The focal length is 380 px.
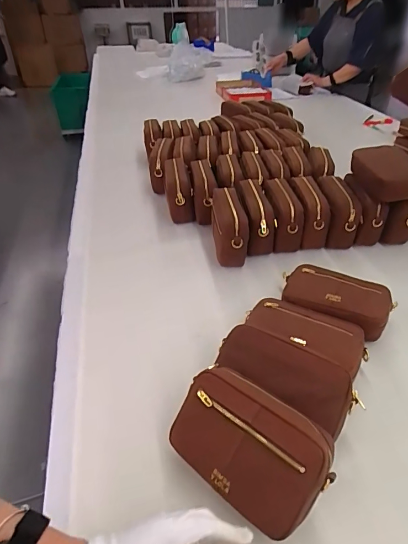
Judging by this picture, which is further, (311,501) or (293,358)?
(293,358)

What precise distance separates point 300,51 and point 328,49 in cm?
17.3

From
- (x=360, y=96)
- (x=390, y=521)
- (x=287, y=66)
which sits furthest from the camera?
(x=287, y=66)

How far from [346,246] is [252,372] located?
493 mm

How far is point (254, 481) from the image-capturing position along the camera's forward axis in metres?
0.427

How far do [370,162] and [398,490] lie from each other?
670 millimetres

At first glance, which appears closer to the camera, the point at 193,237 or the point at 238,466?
the point at 238,466

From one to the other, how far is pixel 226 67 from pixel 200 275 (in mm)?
2268

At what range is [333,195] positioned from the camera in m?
0.930

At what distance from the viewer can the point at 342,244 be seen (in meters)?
0.888

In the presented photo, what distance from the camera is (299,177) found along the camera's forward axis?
93.8 centimetres

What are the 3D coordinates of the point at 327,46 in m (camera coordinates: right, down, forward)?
(0.765, -1.395, 2.286)

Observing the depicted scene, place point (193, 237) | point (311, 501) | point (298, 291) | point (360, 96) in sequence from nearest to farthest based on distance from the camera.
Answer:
point (311, 501)
point (298, 291)
point (193, 237)
point (360, 96)

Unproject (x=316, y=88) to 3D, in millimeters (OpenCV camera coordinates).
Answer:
(615, -1002, 2022)

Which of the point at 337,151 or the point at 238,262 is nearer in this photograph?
the point at 238,262

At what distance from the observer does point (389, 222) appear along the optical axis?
843mm

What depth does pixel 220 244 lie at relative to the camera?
0.829 meters

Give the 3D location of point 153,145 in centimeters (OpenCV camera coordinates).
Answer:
(-15.6, -39.7, 120.0)

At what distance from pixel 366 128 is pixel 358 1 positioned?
0.866 m

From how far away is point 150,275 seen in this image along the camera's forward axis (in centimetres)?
85.9

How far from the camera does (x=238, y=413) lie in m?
0.457

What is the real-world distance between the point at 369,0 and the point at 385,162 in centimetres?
153.5

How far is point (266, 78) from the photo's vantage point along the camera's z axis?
230.8 centimetres
